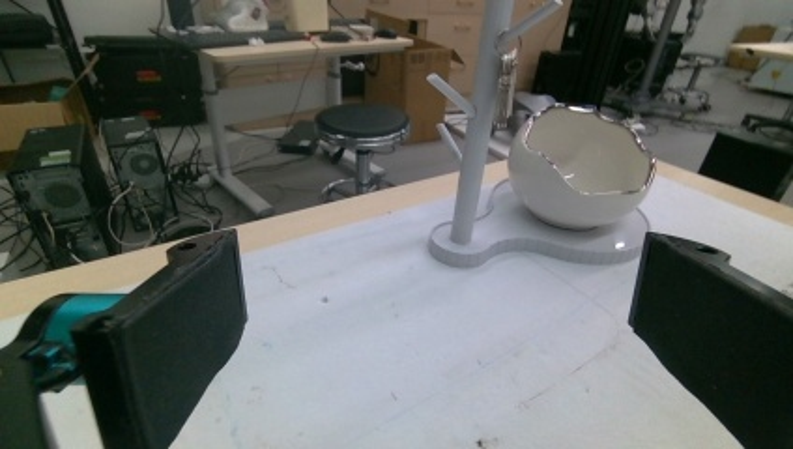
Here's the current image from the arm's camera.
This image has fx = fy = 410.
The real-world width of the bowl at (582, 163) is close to 126 millimeters.
